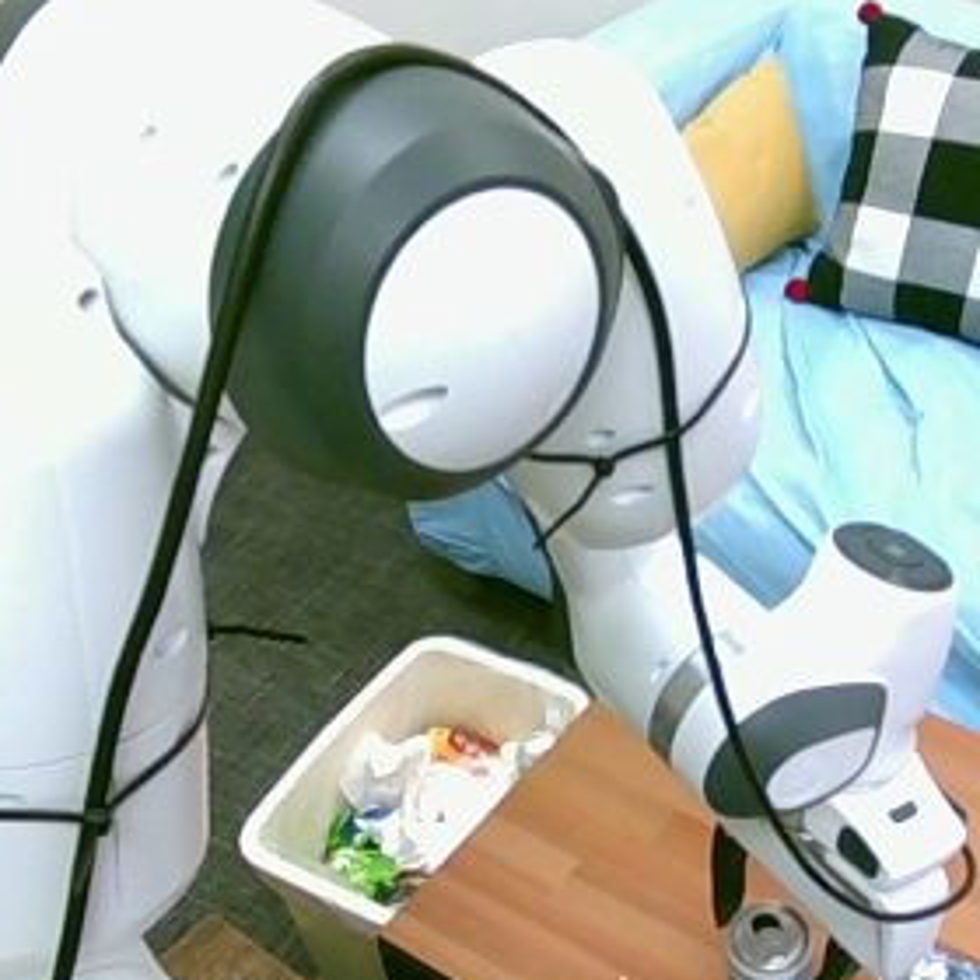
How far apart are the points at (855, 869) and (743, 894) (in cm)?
16.9
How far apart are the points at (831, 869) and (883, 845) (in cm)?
7.0
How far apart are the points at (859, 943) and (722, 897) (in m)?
0.14
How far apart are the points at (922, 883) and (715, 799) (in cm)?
16.4
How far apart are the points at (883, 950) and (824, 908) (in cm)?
5.0
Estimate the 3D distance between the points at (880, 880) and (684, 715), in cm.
16.6
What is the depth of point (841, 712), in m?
0.68
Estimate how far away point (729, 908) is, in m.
0.94
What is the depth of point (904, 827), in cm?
77.5
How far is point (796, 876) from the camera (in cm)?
85.5
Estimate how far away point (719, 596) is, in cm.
71.8
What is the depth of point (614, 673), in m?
0.72
